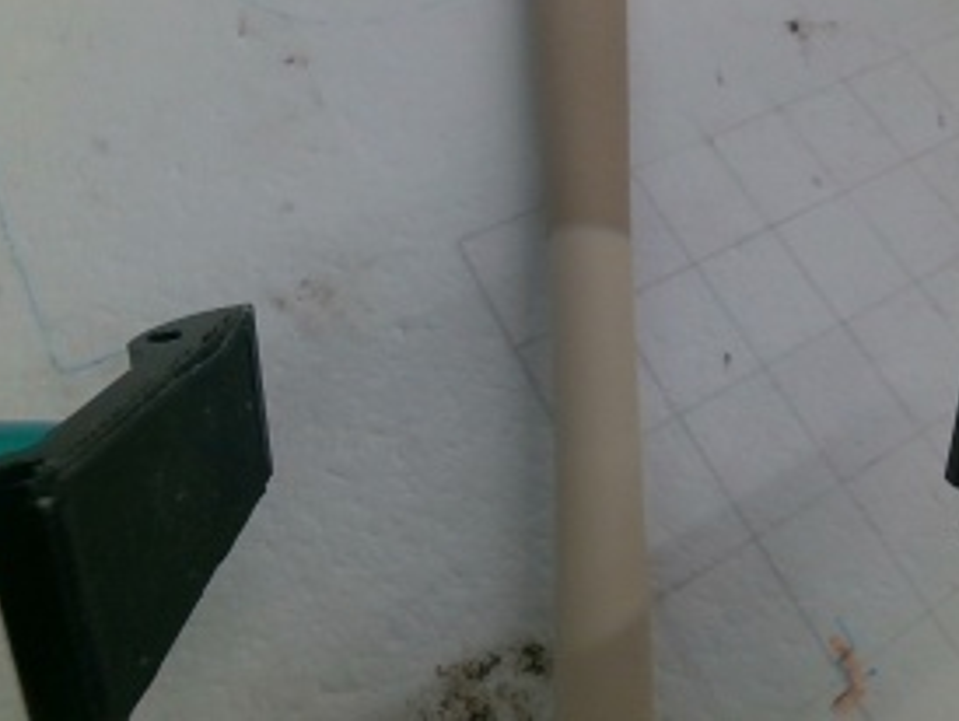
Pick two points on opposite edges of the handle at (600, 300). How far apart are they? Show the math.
Real span ≈ 1.5 cm
Endpoints: (551, 302), (631, 299)
Span in pixels = √((631 − 551)² + (302 − 299)²) = 80 px
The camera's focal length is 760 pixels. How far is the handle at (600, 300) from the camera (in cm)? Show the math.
Distance = focal length × real span / span in pixels = 760 × 1.5 / 80 = 14.2 cm
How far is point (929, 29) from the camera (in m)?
0.184
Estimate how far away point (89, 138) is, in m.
0.144
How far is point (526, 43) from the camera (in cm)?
16.7
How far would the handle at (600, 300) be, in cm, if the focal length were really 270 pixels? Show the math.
Distance = focal length × real span / span in pixels = 270 × 1.5 / 80 = 5.1 cm
